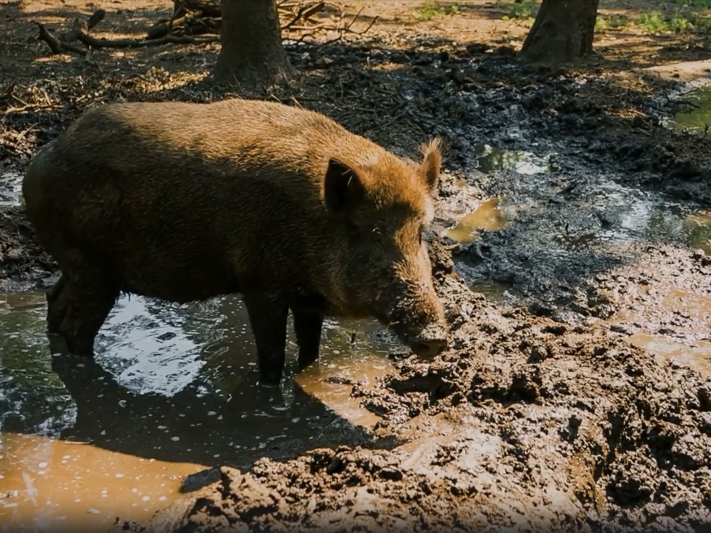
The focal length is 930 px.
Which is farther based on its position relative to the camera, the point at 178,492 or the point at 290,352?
the point at 290,352

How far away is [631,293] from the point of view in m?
6.62

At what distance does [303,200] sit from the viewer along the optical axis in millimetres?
4935

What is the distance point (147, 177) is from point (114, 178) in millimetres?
197

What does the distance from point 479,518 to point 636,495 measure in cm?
98

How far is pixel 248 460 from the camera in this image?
4.43 m

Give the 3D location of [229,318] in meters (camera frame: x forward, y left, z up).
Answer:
(6.31, 0.85, -0.36)

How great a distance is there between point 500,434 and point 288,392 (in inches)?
61.0

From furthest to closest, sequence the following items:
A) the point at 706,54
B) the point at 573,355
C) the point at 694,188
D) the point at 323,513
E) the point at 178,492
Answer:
the point at 706,54
the point at 694,188
the point at 573,355
the point at 178,492
the point at 323,513

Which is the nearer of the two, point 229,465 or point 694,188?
point 229,465

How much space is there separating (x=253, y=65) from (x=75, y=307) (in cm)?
609

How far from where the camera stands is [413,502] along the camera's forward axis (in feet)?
11.7

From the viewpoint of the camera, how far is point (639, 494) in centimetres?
410

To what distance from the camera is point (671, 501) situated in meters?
4.10

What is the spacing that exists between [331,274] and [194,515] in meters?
1.64

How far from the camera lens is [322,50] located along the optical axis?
46.8ft

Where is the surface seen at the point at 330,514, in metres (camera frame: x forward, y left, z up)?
(3.49, 0.09, -0.93)

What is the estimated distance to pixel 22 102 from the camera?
32.8 feet

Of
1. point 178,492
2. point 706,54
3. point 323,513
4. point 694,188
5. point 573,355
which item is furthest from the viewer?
point 706,54

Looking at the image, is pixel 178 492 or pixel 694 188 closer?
pixel 178 492

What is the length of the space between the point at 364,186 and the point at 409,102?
6.65 meters

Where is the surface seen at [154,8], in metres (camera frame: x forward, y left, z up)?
(18.93, 4.09, 5.25)

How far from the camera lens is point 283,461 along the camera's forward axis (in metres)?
4.14
